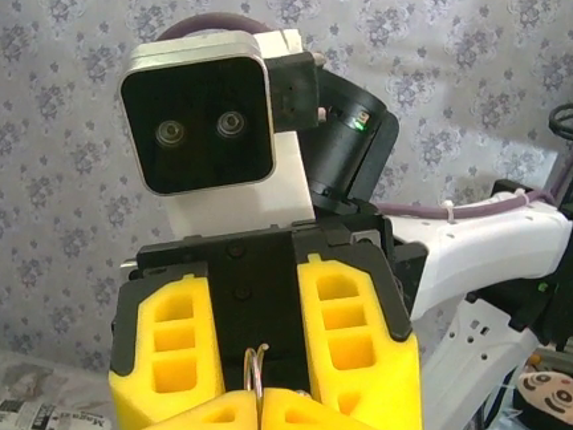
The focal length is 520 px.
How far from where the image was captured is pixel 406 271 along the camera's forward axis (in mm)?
309

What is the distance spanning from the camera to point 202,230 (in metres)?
0.184

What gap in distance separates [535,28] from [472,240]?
436mm

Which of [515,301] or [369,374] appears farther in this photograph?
[515,301]

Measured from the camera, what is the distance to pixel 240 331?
17.6 centimetres

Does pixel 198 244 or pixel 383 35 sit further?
pixel 383 35

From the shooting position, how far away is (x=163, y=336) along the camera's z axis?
0.133m

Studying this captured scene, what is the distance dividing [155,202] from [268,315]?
23.07 inches

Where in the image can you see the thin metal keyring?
(256, 365)

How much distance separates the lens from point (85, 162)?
713mm

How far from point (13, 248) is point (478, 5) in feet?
2.361

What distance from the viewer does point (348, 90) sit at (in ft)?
0.777

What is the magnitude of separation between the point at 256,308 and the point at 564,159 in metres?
0.677

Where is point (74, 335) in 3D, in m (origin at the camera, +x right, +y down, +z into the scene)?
(-0.331, 0.188, 0.788)

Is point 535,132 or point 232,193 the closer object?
point 232,193

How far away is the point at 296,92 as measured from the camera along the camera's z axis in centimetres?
15.9

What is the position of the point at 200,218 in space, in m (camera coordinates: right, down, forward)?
(-0.030, 0.001, 0.183)

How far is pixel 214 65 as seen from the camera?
0.476 ft

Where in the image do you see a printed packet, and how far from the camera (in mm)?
(39, 428), 556 mm
